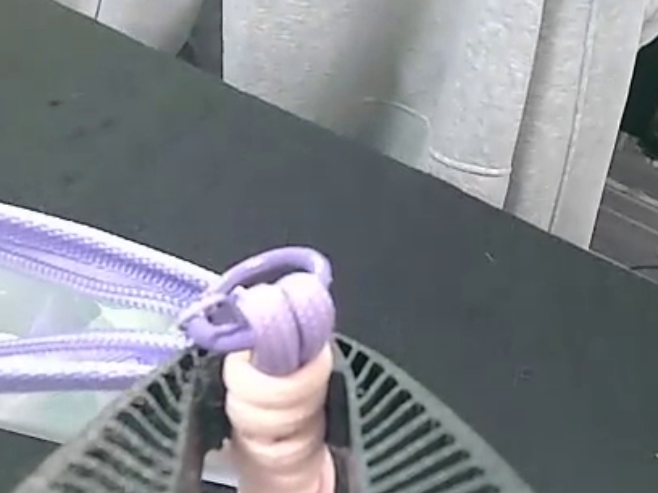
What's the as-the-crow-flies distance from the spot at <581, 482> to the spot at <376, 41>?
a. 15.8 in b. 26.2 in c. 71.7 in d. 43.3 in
a

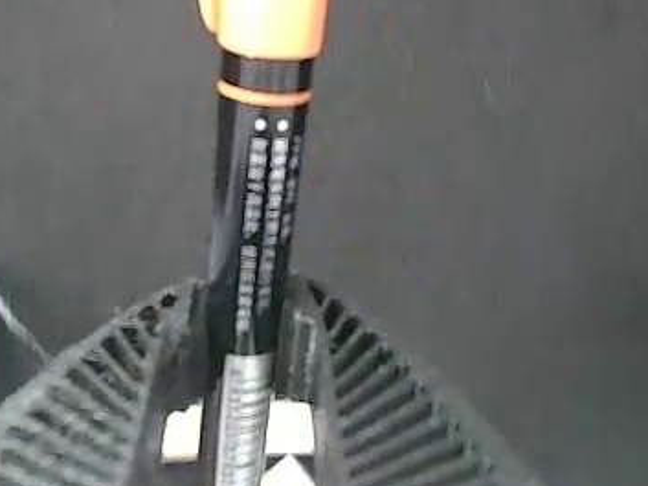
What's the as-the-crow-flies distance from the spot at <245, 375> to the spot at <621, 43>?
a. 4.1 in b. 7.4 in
b

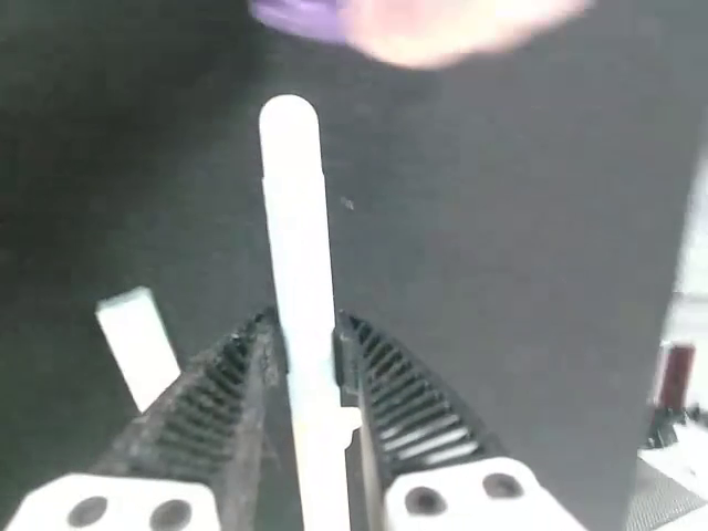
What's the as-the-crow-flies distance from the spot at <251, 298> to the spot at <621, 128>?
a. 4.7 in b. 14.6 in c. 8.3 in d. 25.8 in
c

